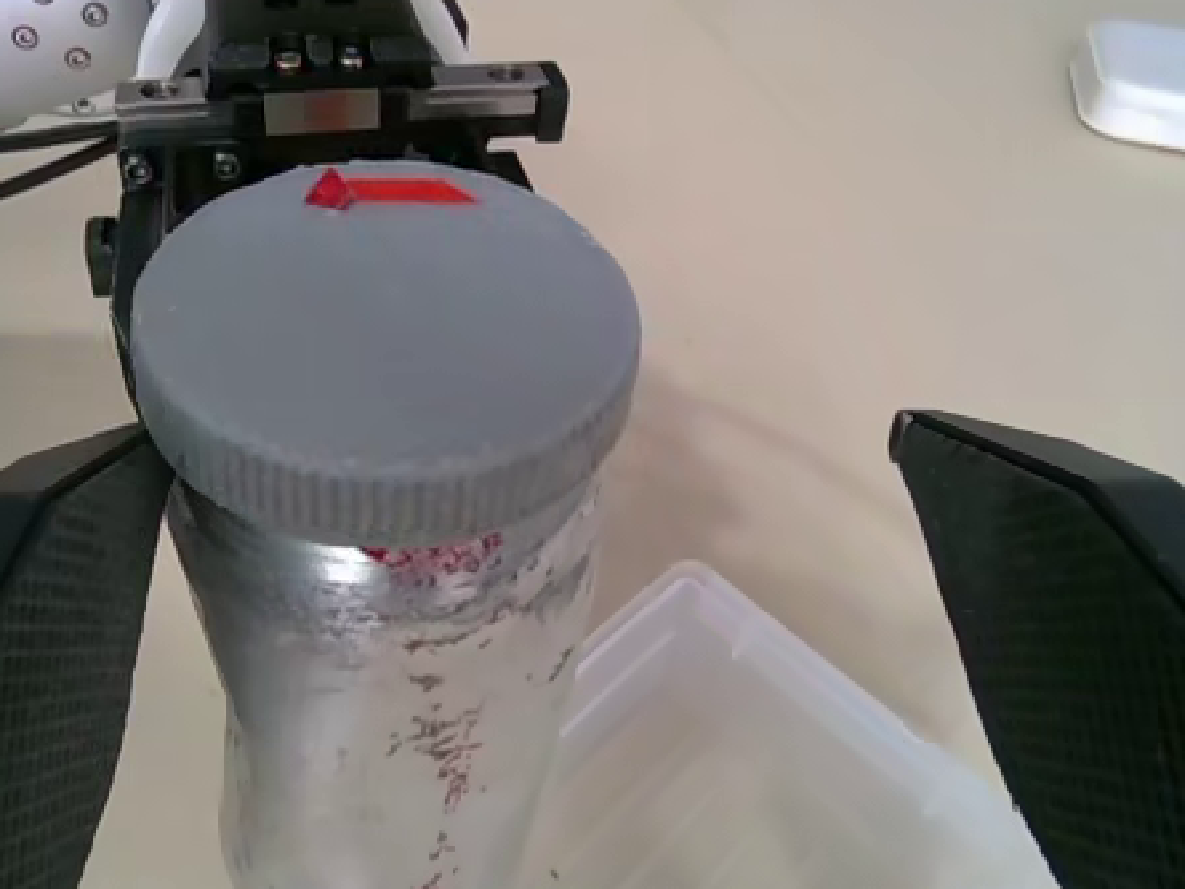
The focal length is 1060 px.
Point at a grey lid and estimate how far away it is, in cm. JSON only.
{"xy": [366, 373], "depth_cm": 8.9}
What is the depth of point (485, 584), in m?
0.090
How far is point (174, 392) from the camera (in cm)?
8.7
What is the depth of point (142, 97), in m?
0.162
